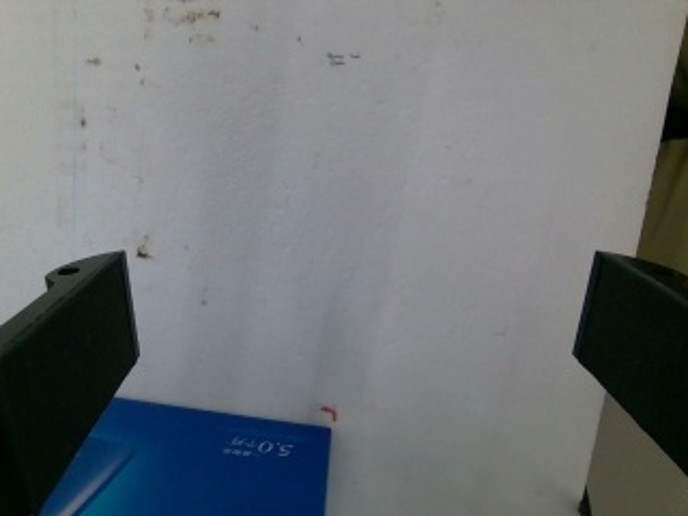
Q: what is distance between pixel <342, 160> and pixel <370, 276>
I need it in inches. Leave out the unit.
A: 2.5
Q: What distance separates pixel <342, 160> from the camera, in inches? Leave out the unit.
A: 9.5
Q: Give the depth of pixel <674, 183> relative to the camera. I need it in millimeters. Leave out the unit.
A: 388
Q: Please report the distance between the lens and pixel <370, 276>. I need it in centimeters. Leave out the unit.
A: 25.0
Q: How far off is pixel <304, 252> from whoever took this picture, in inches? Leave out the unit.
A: 9.8
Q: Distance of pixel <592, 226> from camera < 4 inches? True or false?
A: false
